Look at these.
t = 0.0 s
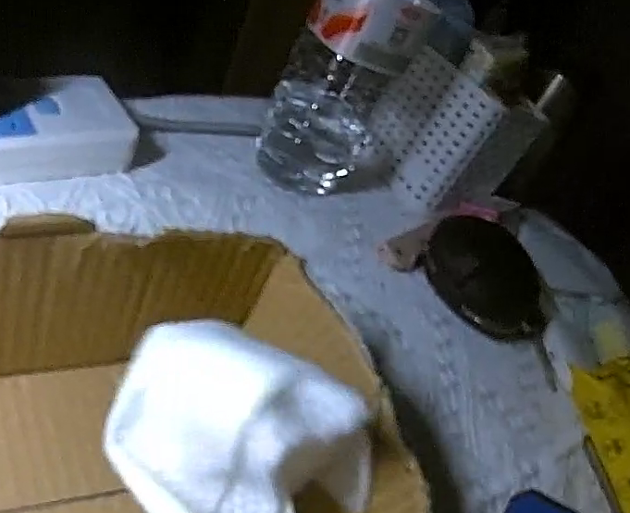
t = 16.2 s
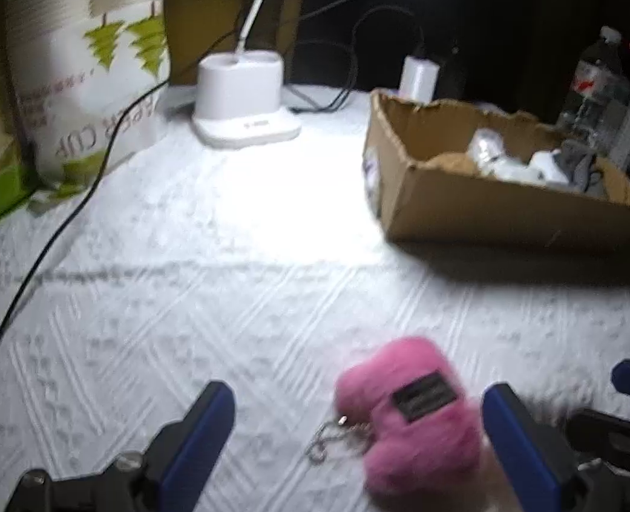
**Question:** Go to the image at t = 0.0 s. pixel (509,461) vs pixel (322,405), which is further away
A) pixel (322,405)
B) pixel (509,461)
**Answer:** B

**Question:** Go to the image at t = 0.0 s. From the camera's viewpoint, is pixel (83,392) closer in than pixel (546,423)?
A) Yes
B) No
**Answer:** A

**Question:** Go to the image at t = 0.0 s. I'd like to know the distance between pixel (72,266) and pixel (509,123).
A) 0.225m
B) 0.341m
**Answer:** B

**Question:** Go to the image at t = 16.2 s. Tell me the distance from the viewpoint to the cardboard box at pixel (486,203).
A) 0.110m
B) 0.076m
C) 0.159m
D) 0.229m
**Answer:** D

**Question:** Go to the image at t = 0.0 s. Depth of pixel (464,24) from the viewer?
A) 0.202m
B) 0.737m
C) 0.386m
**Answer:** C

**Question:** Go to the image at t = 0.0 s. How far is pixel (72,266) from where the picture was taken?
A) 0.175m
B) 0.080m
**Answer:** A

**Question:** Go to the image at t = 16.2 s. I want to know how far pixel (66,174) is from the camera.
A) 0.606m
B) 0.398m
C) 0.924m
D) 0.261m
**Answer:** D

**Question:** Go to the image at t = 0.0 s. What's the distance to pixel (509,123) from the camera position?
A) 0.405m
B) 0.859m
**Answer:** A

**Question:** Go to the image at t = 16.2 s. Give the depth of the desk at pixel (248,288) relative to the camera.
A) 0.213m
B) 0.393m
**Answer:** A

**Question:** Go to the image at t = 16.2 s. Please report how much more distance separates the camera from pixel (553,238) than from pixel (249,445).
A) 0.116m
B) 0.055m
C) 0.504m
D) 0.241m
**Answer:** A

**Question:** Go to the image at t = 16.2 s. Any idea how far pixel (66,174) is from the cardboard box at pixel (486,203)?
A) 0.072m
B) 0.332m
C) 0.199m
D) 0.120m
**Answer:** B

